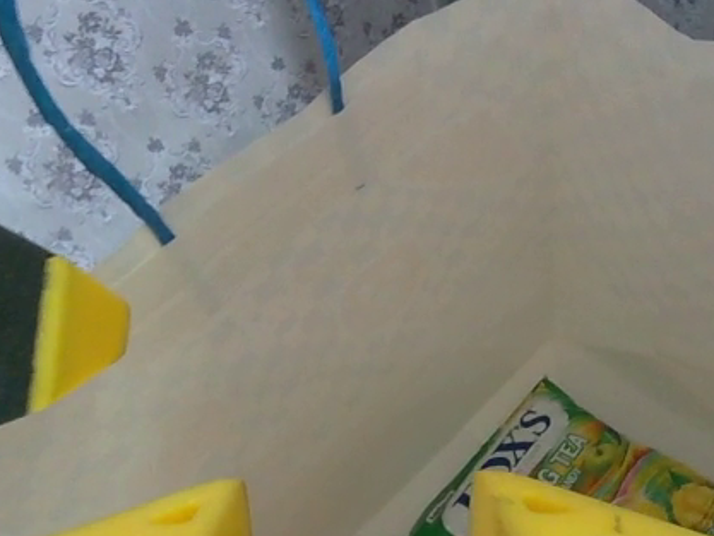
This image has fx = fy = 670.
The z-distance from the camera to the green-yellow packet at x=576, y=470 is 0.365 meters.
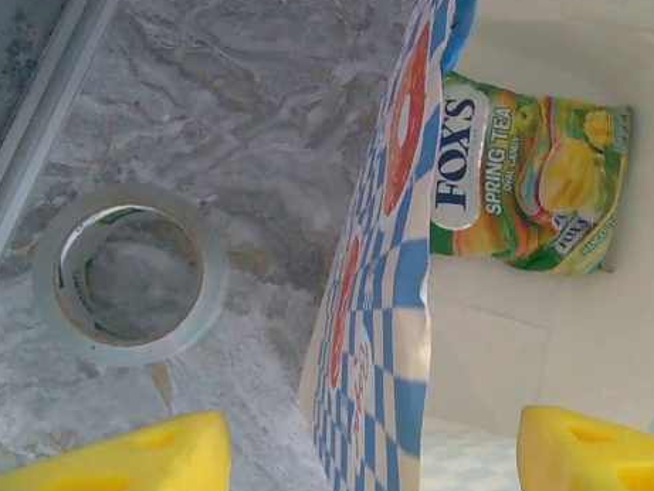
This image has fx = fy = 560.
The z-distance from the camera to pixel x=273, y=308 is 0.365 meters.
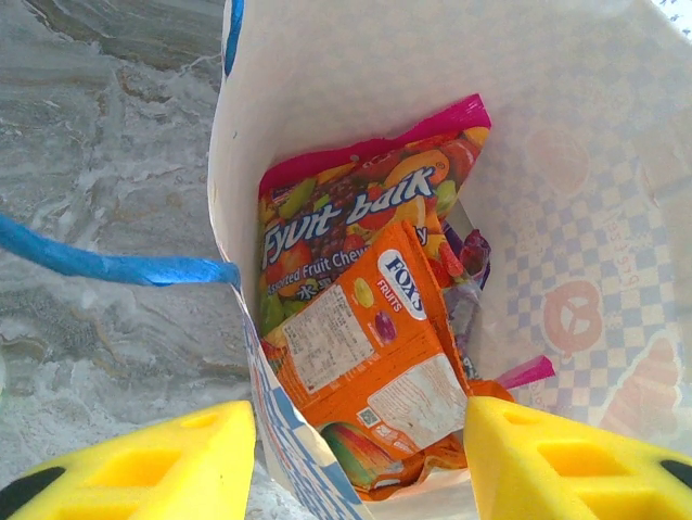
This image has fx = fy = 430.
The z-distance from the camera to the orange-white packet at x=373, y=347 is 0.248 meters.
